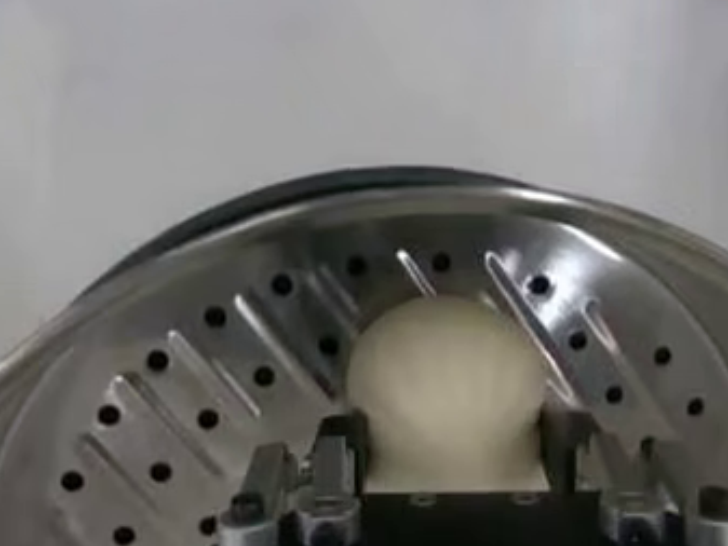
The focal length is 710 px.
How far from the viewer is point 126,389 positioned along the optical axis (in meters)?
0.230

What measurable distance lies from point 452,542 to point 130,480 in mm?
128

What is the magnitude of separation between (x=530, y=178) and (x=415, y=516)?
0.849ft

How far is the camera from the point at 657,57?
0.381 m

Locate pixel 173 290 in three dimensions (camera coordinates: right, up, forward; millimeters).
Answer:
(-58, -5, 224)

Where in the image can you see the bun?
(446, 383)

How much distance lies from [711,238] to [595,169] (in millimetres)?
84

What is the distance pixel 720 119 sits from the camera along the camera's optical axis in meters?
0.389

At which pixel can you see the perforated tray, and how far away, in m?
(163, 458), 0.235 m

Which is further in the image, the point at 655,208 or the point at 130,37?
the point at 655,208

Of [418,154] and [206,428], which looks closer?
[206,428]

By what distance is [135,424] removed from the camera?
0.233 m

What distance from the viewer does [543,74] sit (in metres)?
0.375

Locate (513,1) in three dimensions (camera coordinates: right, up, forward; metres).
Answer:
(0.079, 0.144, 0.368)

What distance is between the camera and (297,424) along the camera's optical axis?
237mm

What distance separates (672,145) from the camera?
1.267ft

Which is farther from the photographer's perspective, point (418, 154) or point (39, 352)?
point (418, 154)

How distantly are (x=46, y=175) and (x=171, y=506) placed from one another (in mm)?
196

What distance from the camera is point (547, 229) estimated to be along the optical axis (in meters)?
0.232
